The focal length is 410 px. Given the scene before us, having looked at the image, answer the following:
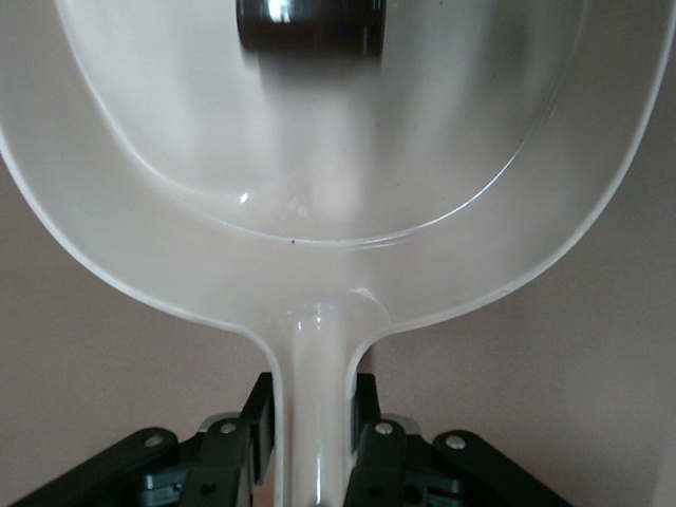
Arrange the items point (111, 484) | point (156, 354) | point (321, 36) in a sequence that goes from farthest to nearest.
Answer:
point (156, 354) > point (321, 36) > point (111, 484)

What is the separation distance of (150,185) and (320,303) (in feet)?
0.30

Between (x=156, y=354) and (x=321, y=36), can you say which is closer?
(x=321, y=36)

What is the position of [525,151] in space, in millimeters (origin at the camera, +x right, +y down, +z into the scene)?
(75, -44, 167)

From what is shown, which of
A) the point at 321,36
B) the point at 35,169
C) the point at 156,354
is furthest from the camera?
the point at 156,354

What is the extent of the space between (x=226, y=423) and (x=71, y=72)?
0.14m

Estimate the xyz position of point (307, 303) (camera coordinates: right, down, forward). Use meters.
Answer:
(-0.012, 0.017, 0.152)

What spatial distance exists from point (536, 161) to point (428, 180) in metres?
0.04

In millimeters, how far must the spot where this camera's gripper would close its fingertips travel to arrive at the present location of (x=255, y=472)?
42

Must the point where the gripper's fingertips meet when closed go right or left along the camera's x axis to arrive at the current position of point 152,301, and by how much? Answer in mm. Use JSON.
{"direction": "left", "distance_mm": 50}

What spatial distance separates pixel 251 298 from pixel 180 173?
69 millimetres

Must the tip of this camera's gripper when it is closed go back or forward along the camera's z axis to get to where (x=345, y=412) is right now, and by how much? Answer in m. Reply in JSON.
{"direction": "back", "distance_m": 0.028}

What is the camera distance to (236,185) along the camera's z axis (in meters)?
0.18

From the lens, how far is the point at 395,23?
15.8 centimetres

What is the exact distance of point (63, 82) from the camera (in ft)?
0.50

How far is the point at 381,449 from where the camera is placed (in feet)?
0.35

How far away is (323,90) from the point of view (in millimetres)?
166

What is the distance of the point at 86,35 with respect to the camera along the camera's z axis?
6.26 inches

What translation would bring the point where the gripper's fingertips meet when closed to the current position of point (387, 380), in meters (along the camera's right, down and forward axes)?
(0.035, 0.003, 0.053)

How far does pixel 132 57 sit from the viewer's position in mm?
163

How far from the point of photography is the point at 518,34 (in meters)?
0.16

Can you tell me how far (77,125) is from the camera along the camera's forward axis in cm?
15.6

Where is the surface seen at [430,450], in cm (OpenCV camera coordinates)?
(2.5, 5.4, 11.4)

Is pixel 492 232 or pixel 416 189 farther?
pixel 416 189

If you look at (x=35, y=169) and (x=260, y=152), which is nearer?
(x=35, y=169)

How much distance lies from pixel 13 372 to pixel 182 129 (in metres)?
0.17

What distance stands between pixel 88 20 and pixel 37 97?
0.130 ft
